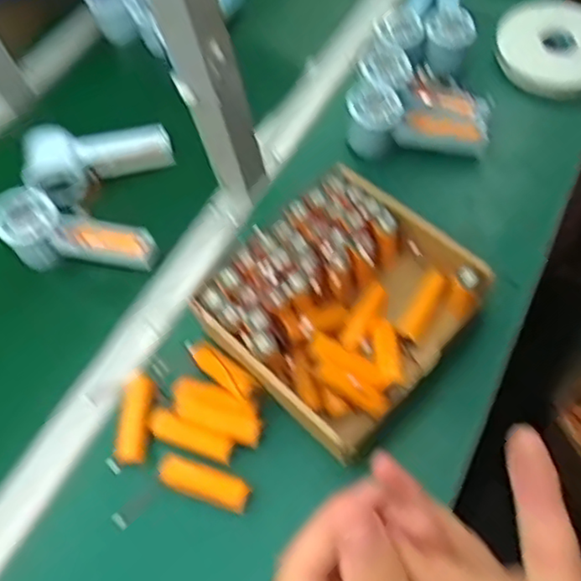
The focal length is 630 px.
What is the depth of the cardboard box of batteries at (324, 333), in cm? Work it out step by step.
Edges: (415, 212), (263, 388)
Actual span ≈ 20.8 cm
Span in the image = √((415 − 263)² + (388 − 212)²) = 233 px
Distance from the camera = focal length × actual span / span in the image = 630 × 20.8 / 233 = 56.2 cm
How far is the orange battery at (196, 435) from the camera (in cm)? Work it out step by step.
Edges: (149, 418), (231, 457)
Actual span ≈ 7.6 cm
Span in the image = √((231 − 149)² + (457 − 418)²) = 91 px
Distance from the camera = focal length × actual span / span in the image = 630 × 7.6 / 91 = 52.6 cm
